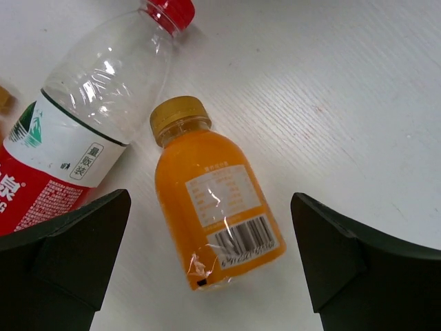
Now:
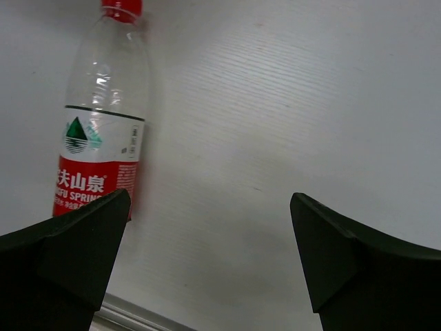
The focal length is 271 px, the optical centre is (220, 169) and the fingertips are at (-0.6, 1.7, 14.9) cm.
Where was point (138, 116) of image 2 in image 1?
[112, 137]
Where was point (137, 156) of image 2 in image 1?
[90, 181]
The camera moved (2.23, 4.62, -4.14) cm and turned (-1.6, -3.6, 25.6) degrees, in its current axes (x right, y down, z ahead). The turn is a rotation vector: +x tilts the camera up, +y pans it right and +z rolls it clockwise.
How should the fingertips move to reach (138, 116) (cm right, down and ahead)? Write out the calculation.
In image 1: (112, 137)
Lens distortion: small
Corrected for the turn = (112, 137) rotated by (1.6, 3.6, -25.6) degrees = (126, 175)
Shift in y = 175 − 116 = 59 px
Pixels from centre = 175 − 169 = 6 px
Depth = (focal length × move down − pixels from centre × move ahead) ÷ shift = (271 × 4.62 − 6 × (-4.14)) ÷ 59 = (1252.02 − (-24.84)) ÷ 59 = 1276.86 ÷ 59 = 21.6 cm
Right of the camera = (x − centre x) × depth ÷ focal length = (138 − 220) × 21.6 ÷ 271 = -6.5 cm
Down from the camera = (y − centre y) × depth ÷ focal length = (116 − 169) × 21.6 ÷ 271 = -4.2 cm
Offset = (right, down, depth) − fingertips = (-6.5, -4.2, 21.6) − (-0.6, 1.7, 14.9) = (-5.9, -5.9, 6.7) cm
Between the fingers? no
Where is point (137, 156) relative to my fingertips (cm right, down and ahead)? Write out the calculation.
In image 1: (90, 181)
Lens distortion: small
Corrected for the turn = (90, 181) rotated by (1.6, 3.6, -25.6) degrees = (126, 223)
Shift in y = 223 − 156 = 67 px
Pixels from centre = 223 − 169 = 54 px
Depth = (focal length × move down − pixels from centre × move ahead) ÷ shift = (271 × 4.62 − 54 × (-4.14)) ÷ 67 = (1252.02 − (-223.56)) ÷ 67 = 1475.58 ÷ 67 = 22.0 cm
Right of the camera = (x − centre x) × depth ÷ focal length = (137 − 220) × 22.0 ÷ 271 = -6.7 cm
Down from the camera = (y − centre y) × depth ÷ focal length = (156 − 169) × 22.0 ÷ 271 = -1.1 cm
Offset = (right, down, depth) − fingertips = (-6.7, -1.1, 22.0) − (-0.6, 1.7, 14.9) = (-6.1, -2.8, 7.1) cm
Between the fingers? no
